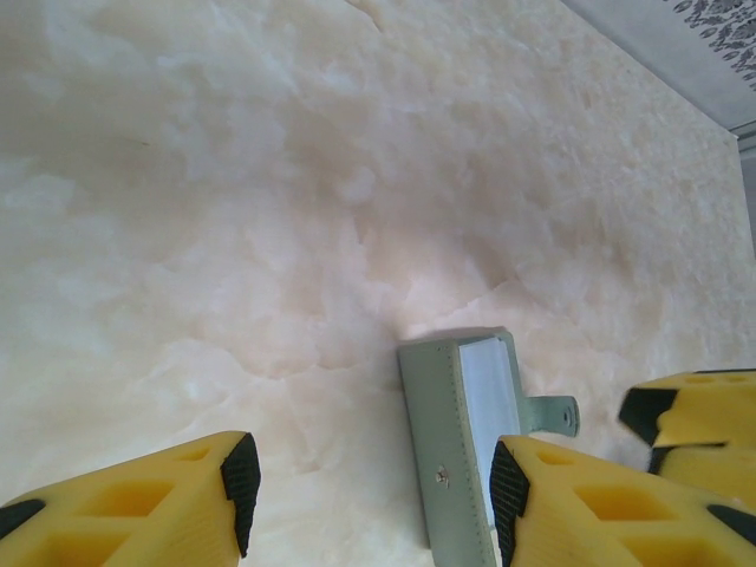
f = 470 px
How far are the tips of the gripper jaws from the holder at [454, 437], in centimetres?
12.1
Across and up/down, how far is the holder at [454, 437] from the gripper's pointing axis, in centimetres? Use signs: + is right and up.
[3.6, -7.7]
